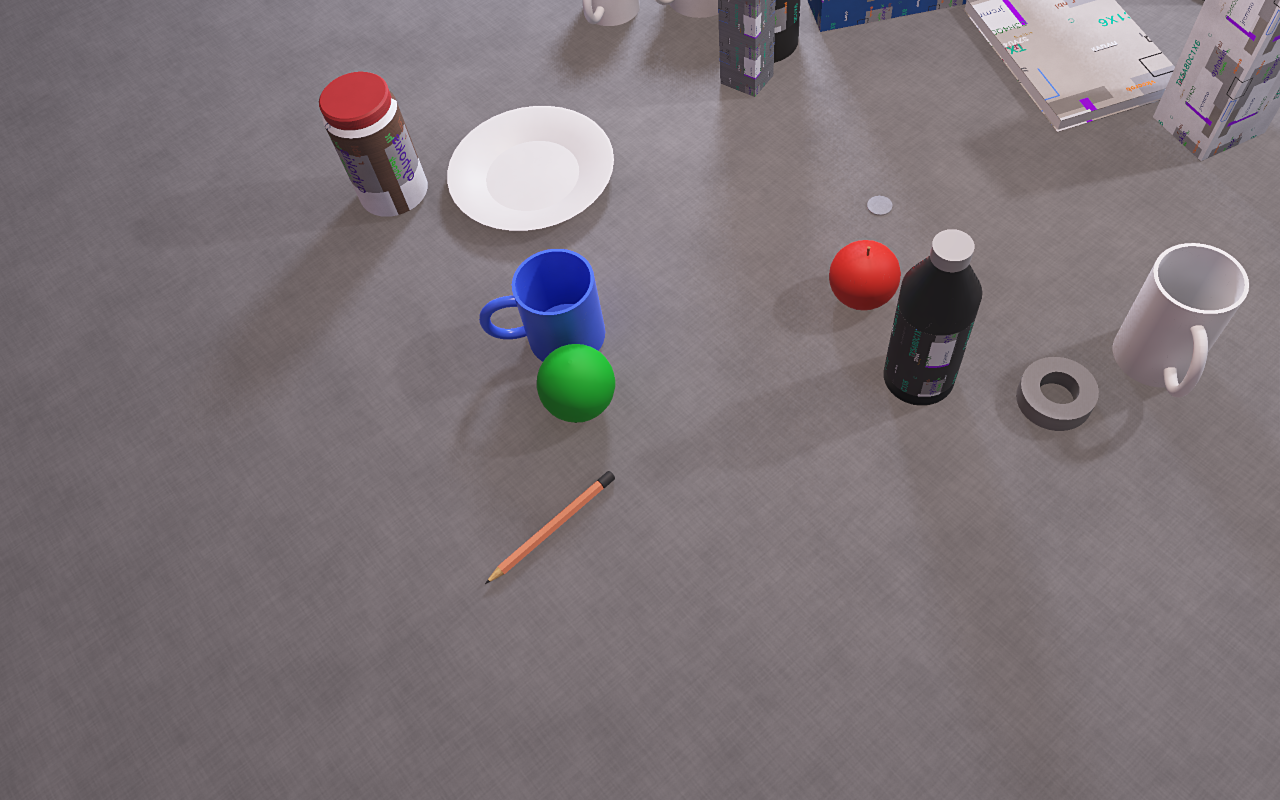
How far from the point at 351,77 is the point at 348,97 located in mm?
27

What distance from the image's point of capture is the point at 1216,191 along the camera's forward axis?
0.981 meters

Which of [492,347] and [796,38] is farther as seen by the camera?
[796,38]

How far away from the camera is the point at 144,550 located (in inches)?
34.88

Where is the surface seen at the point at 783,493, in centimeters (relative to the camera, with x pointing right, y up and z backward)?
(12.0, -7.8, -85.9)

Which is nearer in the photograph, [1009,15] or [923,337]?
[923,337]

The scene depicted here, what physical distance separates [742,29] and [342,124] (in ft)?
1.331

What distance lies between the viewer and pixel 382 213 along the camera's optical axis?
3.443 feet

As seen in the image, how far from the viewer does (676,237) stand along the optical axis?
3.319 ft

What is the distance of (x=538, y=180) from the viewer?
3.486ft

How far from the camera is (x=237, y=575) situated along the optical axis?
866 mm

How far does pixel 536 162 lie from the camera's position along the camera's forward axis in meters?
1.076

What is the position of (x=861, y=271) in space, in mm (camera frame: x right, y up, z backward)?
(194, 113, -902)

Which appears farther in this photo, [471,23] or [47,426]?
[471,23]

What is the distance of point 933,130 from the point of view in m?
1.054

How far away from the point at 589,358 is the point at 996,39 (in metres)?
0.594

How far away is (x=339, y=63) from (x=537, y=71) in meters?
0.237

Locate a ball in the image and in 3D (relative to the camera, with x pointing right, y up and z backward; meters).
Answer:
(575, 383), at (-0.054, 0.014, -0.859)

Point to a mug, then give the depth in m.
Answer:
[1176,327], 0.811 m
